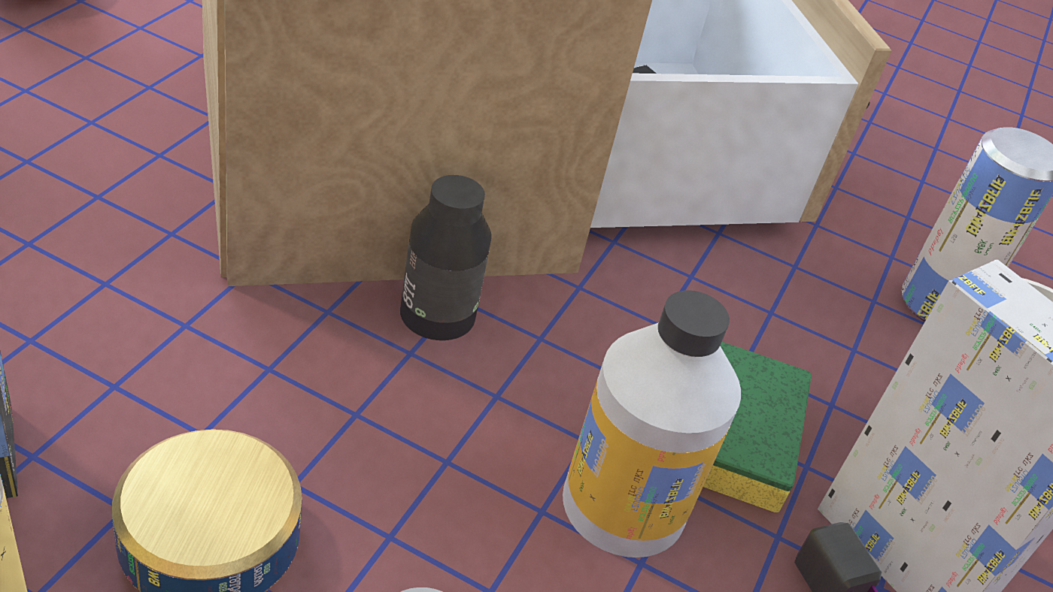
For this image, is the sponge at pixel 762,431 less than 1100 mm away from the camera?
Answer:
yes
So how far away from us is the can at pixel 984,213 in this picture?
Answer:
693 mm
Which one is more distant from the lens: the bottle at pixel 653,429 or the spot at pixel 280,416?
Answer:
the spot at pixel 280,416
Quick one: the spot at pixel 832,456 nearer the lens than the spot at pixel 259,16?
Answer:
no
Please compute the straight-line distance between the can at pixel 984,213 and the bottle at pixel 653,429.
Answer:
310 mm
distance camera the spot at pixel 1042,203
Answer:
685 mm
